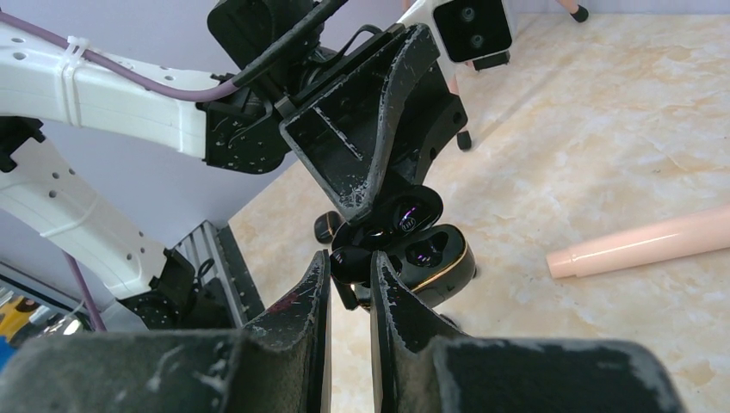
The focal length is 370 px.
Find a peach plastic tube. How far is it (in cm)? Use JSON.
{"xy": [693, 234], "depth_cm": 30.1}
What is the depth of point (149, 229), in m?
0.761
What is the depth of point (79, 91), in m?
0.279
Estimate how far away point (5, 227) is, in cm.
63.3
